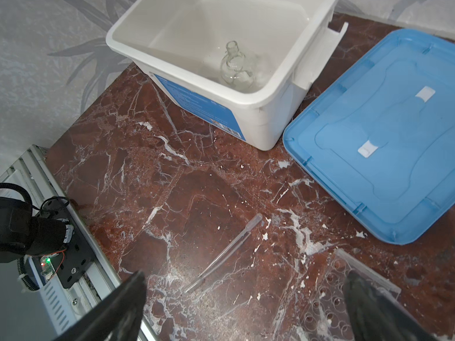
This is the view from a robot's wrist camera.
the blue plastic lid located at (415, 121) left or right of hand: Right.
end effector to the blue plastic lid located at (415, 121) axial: 10.2 in.
